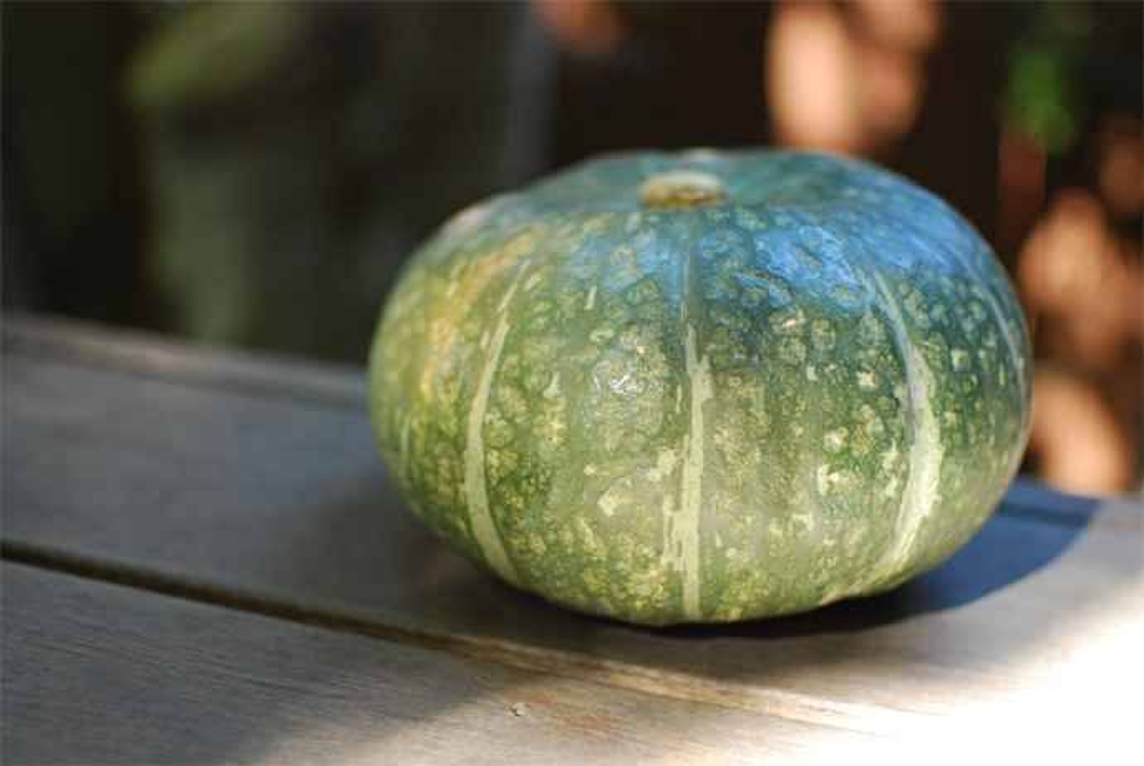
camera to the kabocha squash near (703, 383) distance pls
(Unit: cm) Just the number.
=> 42
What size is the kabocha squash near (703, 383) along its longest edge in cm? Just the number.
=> 18
